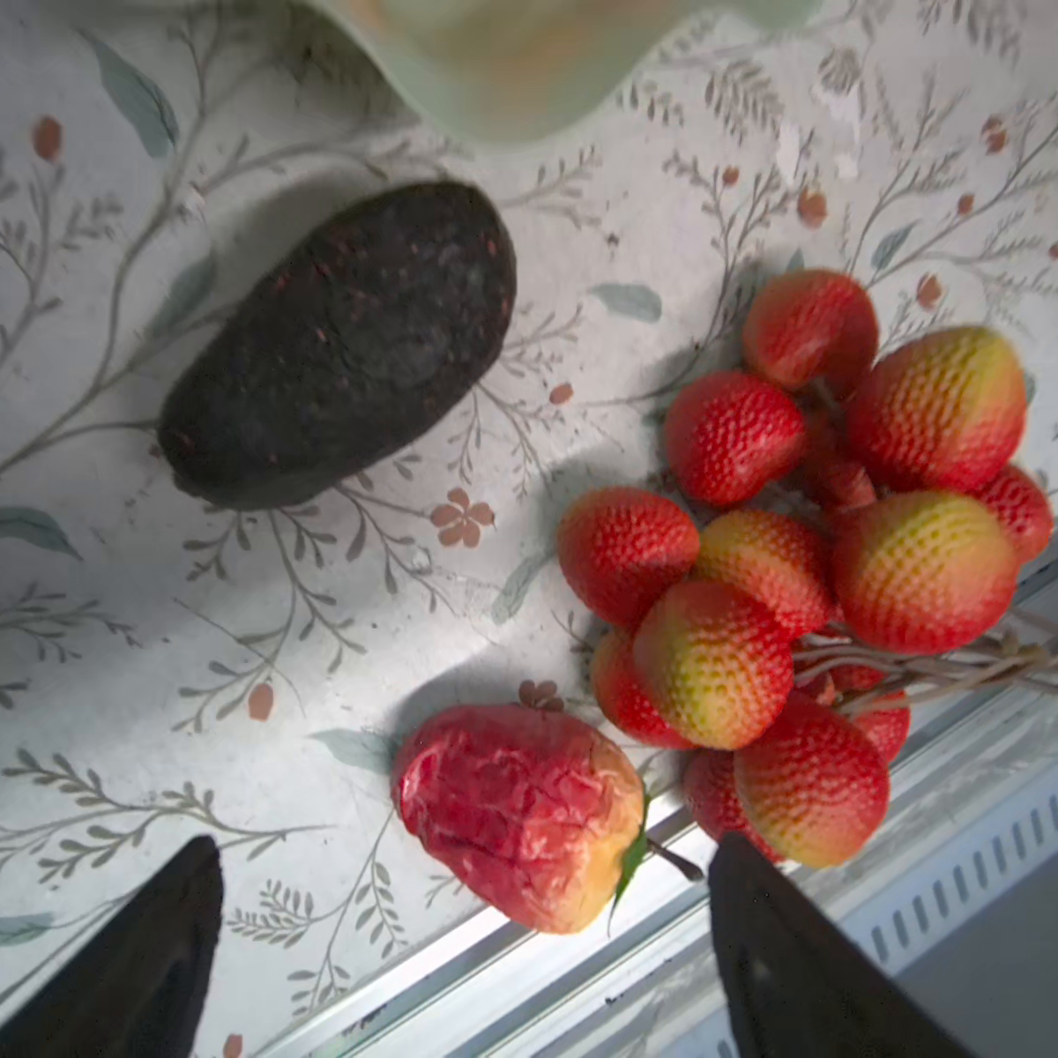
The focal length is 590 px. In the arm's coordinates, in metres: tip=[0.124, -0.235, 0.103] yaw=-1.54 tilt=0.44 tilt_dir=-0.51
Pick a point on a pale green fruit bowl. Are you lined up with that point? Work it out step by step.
Pale green fruit bowl: at (525, 93)
Spot straight below the gripper: (387, 676)
Offset right in the picture ≈ 0.024 m
Offset up in the picture ≈ 0.132 m
Picture right, in the arm's axes = (cos(yaw), sin(yaw)) = (cos(-1.54), sin(-1.54)) = (0.031, -1.000)
Picture up, in the arm's axes = (-sin(yaw), cos(yaw)) = (1.000, 0.031)
Move = offset right × picture right + offset up × picture up = 0.024 × (0.031, -1.000) + 0.132 × (1.000, 0.031) = (0.133, -0.020) m
New position = tip + move = (0.124, -0.235) + (0.133, -0.020) = (0.257, -0.255) m
Length of the move = √(0.133² + (-0.020)²) = 0.134 m
Lined up (within 0.02 m)? 0.134 ≥ 0.02, so no
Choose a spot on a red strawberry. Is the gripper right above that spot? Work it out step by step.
Red strawberry: at (624, 531)
Spot straight below the gripper: (387, 676)
Offset right in the picture ≈ 0.061 m
Offset up in the picture ≈ 0.043 m
Picture right, in the arm's axes = (cos(yaw), sin(yaw)) = (cos(-1.54), sin(-1.54)) = (0.031, -1.000)
Picture up, in the arm's axes = (-sin(yaw), cos(yaw)) = (1.000, 0.031)
Move = offset right × picture right + offset up × picture up = 0.061 × (0.031, -1.000) + 0.043 × (1.000, 0.031) = (0.045, -0.060) m
New position = tip + move = (0.124, -0.235) + (0.045, -0.060) = (0.169, -0.295) m
Length of the move = √(0.045² + (-0.060)²) = 0.075 m
Lined up (within 0.02 m)? 0.075 ≥ 0.02, so no
